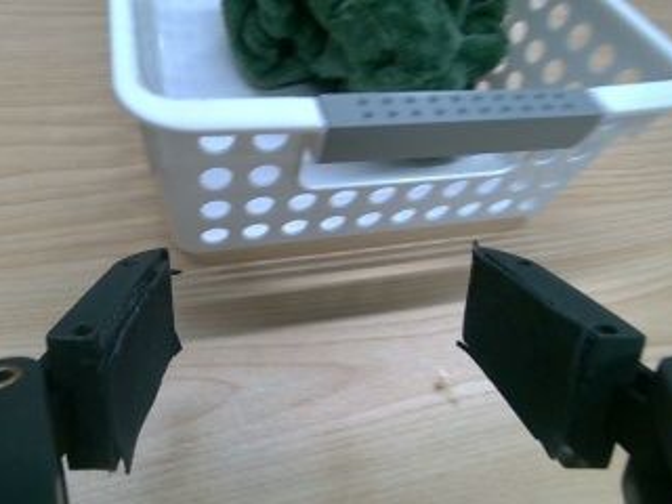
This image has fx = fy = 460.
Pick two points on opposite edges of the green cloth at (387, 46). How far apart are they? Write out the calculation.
Physical size ~ 12.1 cm
Edge pixels: (232, 46), (507, 46)
Apparent size = 507 - 232 = 275 px
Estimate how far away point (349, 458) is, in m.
0.139
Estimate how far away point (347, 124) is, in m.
0.107
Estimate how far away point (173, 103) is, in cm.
10.4
